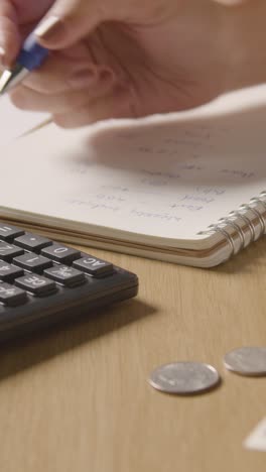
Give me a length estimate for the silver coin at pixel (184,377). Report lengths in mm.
roughly 24 millimeters

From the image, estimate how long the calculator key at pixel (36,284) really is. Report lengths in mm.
roughly 15 millimeters

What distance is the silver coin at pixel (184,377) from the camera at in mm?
roughly 418 millimeters

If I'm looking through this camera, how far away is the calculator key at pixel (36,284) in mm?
roughly 448 millimeters

